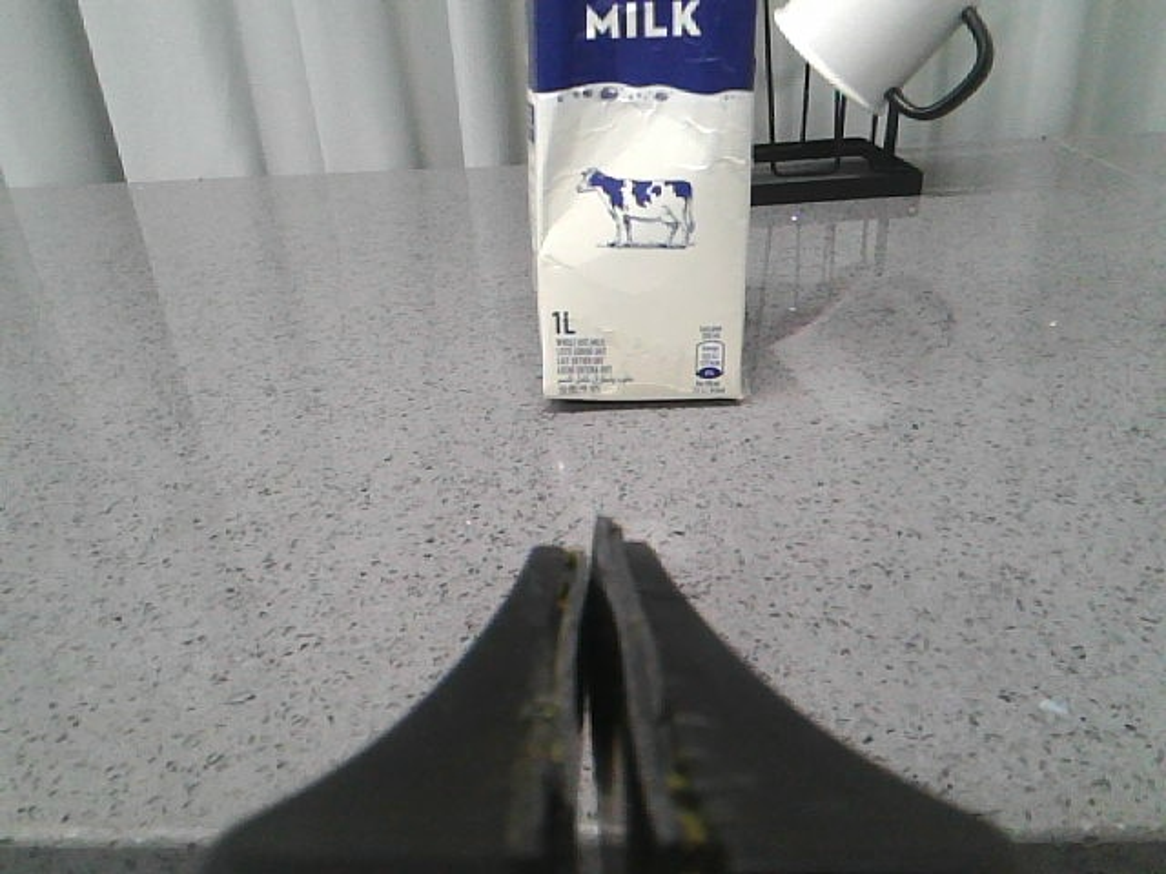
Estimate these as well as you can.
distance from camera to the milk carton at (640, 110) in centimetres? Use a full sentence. From the lens, the milk carton at (640, 110) is about 28.5 cm away.
